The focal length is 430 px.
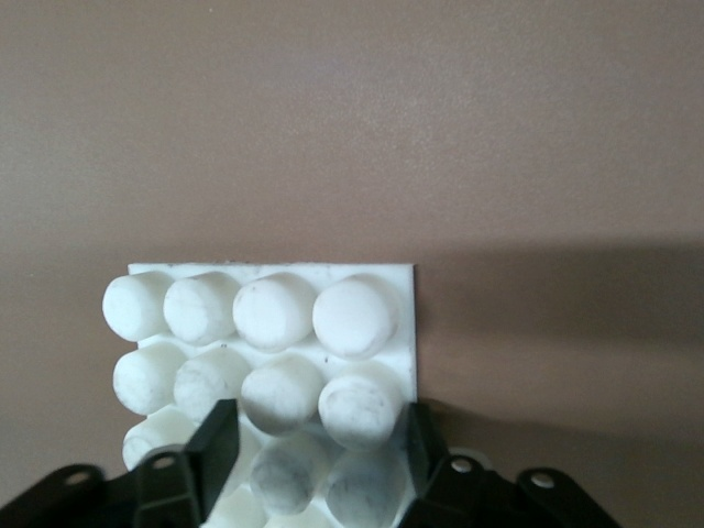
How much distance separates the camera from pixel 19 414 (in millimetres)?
239

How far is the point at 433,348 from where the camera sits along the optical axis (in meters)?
0.150

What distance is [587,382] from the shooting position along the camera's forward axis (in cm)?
13.4

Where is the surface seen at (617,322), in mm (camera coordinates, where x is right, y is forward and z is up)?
(80, 129, -17)

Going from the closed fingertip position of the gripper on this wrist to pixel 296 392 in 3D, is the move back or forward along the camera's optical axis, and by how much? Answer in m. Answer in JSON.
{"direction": "back", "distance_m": 0.020}

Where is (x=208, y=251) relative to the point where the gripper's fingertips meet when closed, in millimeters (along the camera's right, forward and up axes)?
(-51, 15, 66)

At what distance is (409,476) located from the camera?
15.1 cm

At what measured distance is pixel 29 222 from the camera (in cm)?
21.5

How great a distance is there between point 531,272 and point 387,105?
0.073 meters

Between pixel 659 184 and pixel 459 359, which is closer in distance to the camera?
pixel 659 184

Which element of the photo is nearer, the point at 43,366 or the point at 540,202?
the point at 540,202

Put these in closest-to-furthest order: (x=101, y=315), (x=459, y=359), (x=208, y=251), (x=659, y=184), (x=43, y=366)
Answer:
(x=659, y=184), (x=459, y=359), (x=208, y=251), (x=101, y=315), (x=43, y=366)

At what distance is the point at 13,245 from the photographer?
22.2 cm

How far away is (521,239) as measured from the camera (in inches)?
5.34

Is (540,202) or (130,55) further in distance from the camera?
(130,55)

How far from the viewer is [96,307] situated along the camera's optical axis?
206 mm

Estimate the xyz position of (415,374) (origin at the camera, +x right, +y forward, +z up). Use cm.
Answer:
(2.1, 14.7, -3.8)

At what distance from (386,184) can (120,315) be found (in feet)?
0.369

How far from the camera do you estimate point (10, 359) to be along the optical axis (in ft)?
0.772

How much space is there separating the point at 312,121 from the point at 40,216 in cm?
15.6

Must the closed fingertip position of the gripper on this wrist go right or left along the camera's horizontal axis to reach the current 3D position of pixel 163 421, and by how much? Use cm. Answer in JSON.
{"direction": "left", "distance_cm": 6.3}

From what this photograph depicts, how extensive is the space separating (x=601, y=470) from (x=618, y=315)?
0.052 meters

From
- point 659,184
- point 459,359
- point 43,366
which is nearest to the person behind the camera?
point 659,184

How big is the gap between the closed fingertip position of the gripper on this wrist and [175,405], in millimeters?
62

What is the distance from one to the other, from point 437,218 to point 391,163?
25mm

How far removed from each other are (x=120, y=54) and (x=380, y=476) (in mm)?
199

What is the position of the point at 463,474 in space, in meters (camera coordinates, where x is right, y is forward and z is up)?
(0.028, 0.108, -0.053)
